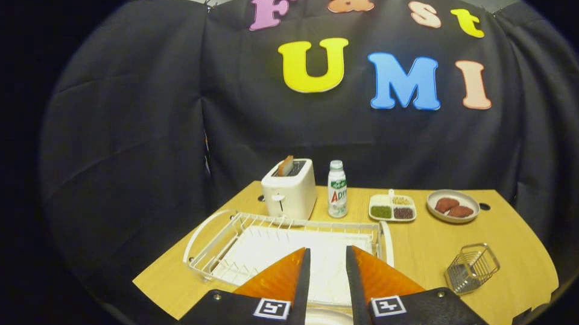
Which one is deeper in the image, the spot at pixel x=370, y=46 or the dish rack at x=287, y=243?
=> the spot at pixel x=370, y=46
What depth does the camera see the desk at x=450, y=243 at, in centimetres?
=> 32.4 cm
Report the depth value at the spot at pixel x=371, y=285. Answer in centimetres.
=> 7.4 cm
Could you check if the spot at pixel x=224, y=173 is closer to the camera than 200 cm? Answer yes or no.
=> yes
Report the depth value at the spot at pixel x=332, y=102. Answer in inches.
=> 32.8 in
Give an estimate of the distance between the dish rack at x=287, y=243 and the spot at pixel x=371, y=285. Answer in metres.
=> 0.430 m
